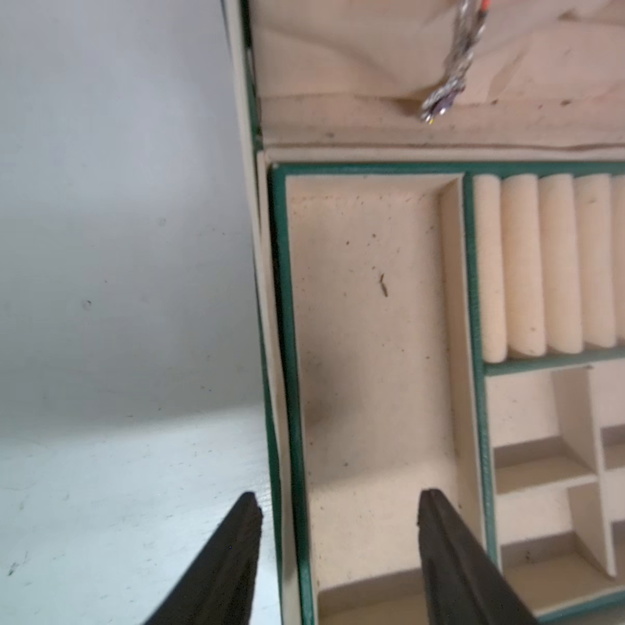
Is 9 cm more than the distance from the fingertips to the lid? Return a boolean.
false
